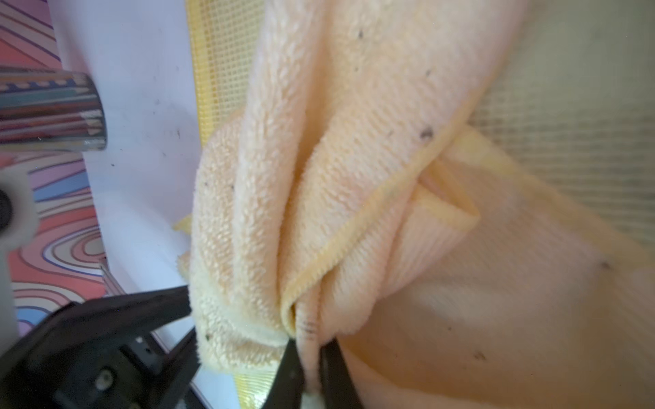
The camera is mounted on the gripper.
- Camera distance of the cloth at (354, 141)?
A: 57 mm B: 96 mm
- A: 57 mm
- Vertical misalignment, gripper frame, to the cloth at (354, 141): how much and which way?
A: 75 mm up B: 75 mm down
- A: 75 mm up
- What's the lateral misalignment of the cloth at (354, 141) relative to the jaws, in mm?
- 4 mm to the right
